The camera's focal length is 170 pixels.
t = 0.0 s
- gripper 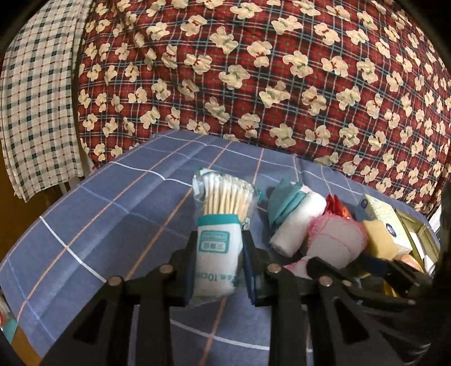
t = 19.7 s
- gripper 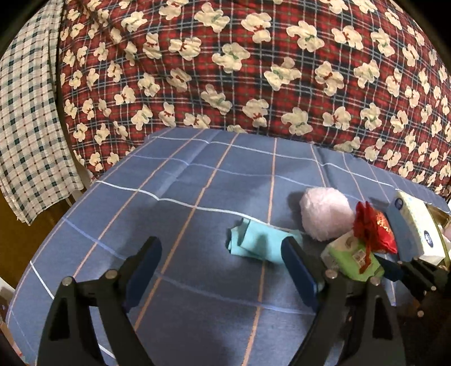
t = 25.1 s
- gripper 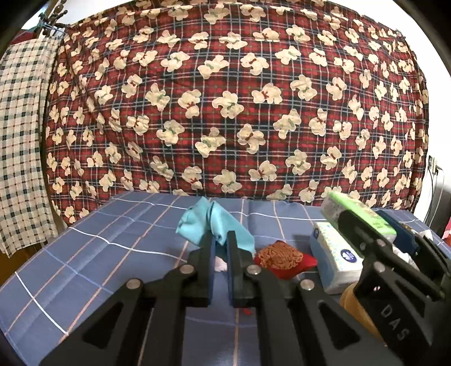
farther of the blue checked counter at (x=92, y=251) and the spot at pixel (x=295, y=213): the spot at pixel (x=295, y=213)
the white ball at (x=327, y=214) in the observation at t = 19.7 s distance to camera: 157mm
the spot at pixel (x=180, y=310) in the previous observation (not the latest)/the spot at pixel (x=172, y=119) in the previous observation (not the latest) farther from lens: the spot at pixel (x=172, y=119) in the previous observation (not the latest)
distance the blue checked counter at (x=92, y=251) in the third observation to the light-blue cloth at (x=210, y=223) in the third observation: 248mm
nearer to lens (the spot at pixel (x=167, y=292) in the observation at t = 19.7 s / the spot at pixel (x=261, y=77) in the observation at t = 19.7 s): the spot at pixel (x=167, y=292) in the observation at t = 19.7 s
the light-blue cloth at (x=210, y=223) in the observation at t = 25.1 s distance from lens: 118mm
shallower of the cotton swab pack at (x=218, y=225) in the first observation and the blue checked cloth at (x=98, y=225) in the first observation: the cotton swab pack
